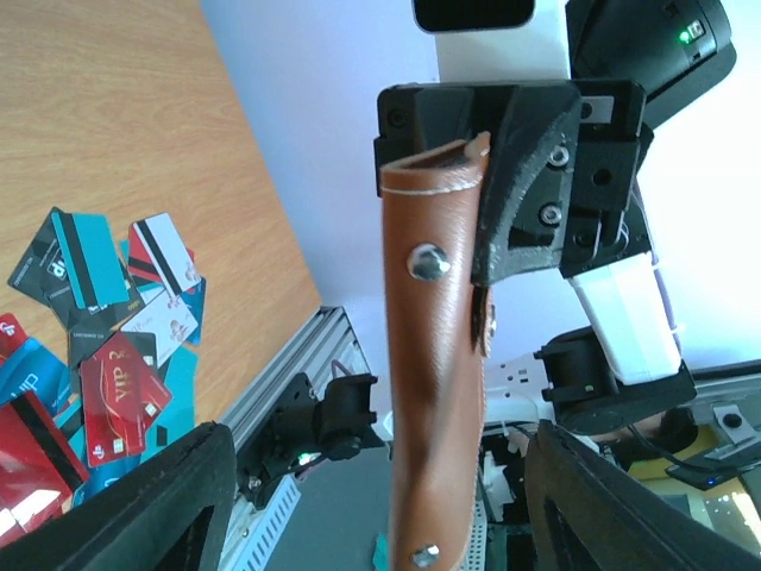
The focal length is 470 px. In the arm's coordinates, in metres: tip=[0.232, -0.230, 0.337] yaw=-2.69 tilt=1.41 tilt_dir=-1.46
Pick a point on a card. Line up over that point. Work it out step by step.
Card: at (90, 258)
Going straight down, the gripper lands at: (379, 447)
Error right in the picture: about 0.069 m (as if seen from straight overhead; perspective puts the point's pixel left of the landing spot)
Error up in the picture: about 0.251 m
Picture right, in the arm's axes = (cos(yaw), sin(yaw)) = (cos(-2.69), sin(-2.69)) = (-0.900, -0.436)
Picture up, in the arm's axes = (-sin(yaw), cos(yaw)) = (0.436, -0.900)
Move = error right * picture right + error up * picture up = 0.069 * (-0.900, -0.436) + 0.251 * (0.436, -0.900) = (0.047, -0.256) m
Target = tip + move = (0.232, -0.230) + (0.047, -0.256) = (0.279, -0.486) m
Length of the move = sqrt(0.047^2 + (-0.256)^2) = 0.260 m
Lined up to begin with (within 0.02 m)? 0.260 >= 0.02, so no
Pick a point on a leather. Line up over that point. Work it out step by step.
Leather: at (447, 375)
Going straight down, the gripper lands at: (379, 447)
Error right in the picture: about -0.007 m (as if seen from straight overhead; perspective puts the point's pixel right of the landing spot)
Error up in the picture: about 0.008 m
Picture right, in the arm's axes = (cos(yaw), sin(yaw)) = (cos(-2.69), sin(-2.69)) = (-0.900, -0.436)
Picture up, in the arm's axes = (-sin(yaw), cos(yaw)) = (0.436, -0.900)
Move = error right * picture right + error up * picture up = -0.007 * (-0.900, -0.436) + 0.008 * (0.436, -0.900) = (0.010, -0.004) m
Target = tip + move = (0.232, -0.230) + (0.010, -0.004) = (0.242, -0.234) m
Length of the move = sqrt(0.010^2 + (-0.004)^2) = 0.011 m
Lined up to begin with (within 0.02 m)? 0.011 < 0.02, so yes
